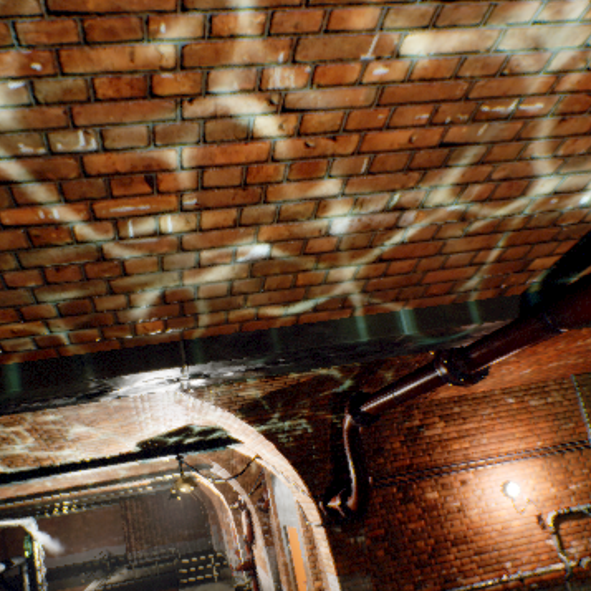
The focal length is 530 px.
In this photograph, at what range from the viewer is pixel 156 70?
1519 millimetres

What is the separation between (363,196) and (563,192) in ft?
3.21

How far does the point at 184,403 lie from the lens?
5.91m

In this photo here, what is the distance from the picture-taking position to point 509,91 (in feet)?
6.52

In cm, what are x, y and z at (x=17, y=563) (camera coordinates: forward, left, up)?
(2785, 1670, -1601)

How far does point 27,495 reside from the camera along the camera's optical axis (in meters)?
10.7

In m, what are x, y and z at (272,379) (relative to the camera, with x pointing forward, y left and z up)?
(5.77, 0.28, -0.96)

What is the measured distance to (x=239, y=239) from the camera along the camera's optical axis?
223cm

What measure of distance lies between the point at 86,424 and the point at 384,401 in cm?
345

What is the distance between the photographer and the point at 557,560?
7.82 meters

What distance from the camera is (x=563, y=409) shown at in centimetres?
880

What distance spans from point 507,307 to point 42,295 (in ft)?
8.36

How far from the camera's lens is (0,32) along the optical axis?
131 centimetres

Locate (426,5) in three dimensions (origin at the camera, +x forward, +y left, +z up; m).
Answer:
(1.60, -0.33, 0.74)

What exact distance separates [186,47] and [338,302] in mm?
1611

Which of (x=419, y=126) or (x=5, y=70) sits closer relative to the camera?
(x=5, y=70)

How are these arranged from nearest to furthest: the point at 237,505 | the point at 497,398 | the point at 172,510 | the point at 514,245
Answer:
the point at 514,245, the point at 497,398, the point at 237,505, the point at 172,510

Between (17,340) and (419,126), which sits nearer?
(419,126)

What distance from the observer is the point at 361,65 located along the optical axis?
1.71 metres

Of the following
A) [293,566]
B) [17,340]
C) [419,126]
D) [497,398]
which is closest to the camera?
[419,126]

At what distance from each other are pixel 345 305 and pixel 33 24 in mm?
1944

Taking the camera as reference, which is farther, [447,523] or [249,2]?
[447,523]

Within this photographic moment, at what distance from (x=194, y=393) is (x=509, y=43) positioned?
448 cm
